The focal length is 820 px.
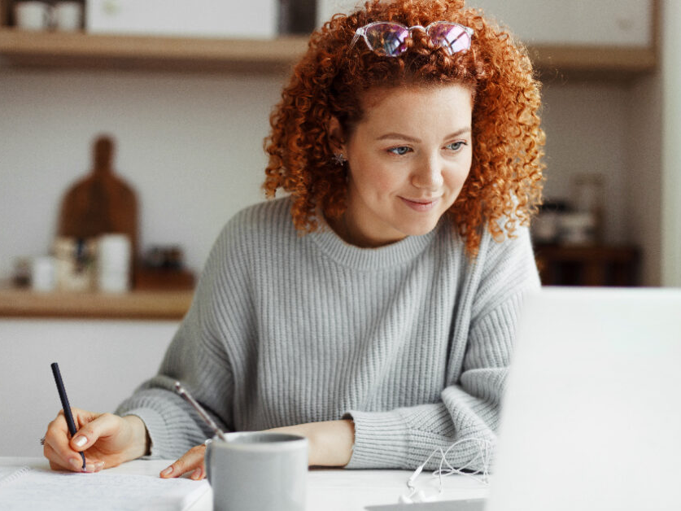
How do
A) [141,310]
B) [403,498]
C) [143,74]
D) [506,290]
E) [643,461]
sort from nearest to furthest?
[643,461], [403,498], [506,290], [141,310], [143,74]

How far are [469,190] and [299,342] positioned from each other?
34 cm

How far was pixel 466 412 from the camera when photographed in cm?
102

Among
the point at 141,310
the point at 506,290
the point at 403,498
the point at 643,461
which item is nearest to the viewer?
the point at 643,461

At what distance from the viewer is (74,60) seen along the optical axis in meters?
2.72

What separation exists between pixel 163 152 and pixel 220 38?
1.81 feet

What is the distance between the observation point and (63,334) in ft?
7.91

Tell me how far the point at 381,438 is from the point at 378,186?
0.34 m

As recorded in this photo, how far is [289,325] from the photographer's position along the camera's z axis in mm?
1222

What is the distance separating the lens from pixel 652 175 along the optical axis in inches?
103

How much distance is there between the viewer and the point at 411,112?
1064 mm

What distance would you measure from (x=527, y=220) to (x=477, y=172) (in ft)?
0.34

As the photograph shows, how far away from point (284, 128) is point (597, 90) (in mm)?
1971

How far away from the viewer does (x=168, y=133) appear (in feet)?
9.58

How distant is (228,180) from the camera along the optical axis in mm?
2945

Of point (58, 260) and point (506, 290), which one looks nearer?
point (506, 290)

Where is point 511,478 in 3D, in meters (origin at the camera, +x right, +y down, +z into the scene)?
(0.11, 0.14, 0.52)

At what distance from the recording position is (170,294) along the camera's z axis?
2.46 metres

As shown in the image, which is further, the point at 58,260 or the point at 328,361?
the point at 58,260

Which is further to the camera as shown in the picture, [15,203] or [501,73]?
[15,203]

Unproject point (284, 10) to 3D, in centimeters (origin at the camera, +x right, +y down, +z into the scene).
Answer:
(-18, -79, 266)

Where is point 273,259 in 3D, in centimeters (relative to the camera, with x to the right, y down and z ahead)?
(-10, 1, 125)

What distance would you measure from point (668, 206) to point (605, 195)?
680 mm
